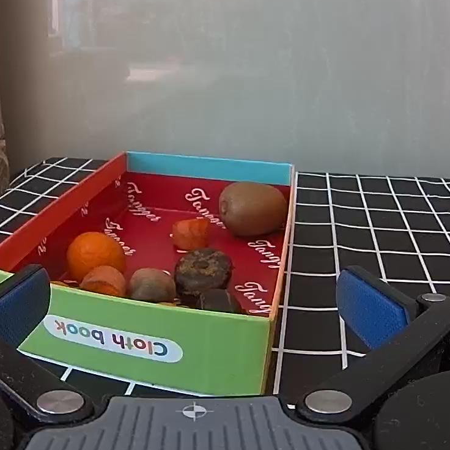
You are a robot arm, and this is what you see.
Input: Which of the dull greenish-brown small fruit at (152,285) or the kiwi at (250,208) would come nearer the other if slid rightward in the camera's view?
Output: the dull greenish-brown small fruit
Input: If something is placed just right of the kiwi in the picture, is it on the side of the kiwi that faces the dull greenish-brown small fruit at (152,285)?
Output: no
Input: A scan reads the image's pixels row by row starting from the bottom. Which does it reach first, the dull greenish-brown small fruit at (152,285) or the kiwi?
Output: the dull greenish-brown small fruit
